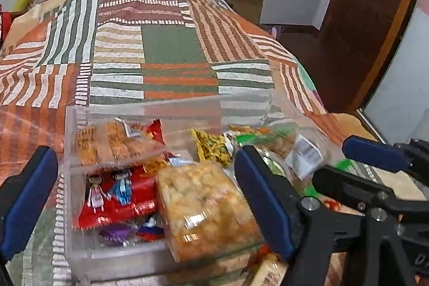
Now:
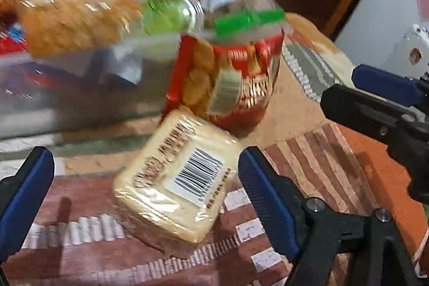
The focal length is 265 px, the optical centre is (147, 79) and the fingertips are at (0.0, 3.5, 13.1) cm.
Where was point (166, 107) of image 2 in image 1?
[257, 256]
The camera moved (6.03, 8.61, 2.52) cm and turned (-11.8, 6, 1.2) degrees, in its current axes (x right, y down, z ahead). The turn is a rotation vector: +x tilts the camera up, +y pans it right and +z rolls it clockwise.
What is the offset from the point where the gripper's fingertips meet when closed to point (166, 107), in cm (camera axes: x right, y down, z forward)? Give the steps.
Match in image 1: (257, 256)
Lens distortion: too large to triangulate
Depth by eye: about 17.5 cm
Right of the camera = (x - centre x) * depth / focal length = (166 - 147) * 17.5 / 265 = 1.3 cm
Down from the camera = (y - centre y) * depth / focal length = (107 - 79) * 17.5 / 265 = 1.8 cm
Offset = (right, down, depth) - fingertips = (1.3, 1.8, 17.5) - (0.0, 3.5, 13.1) = (1.3, -1.7, 4.4) cm
If I closed now, would that point be between the fingertips? no
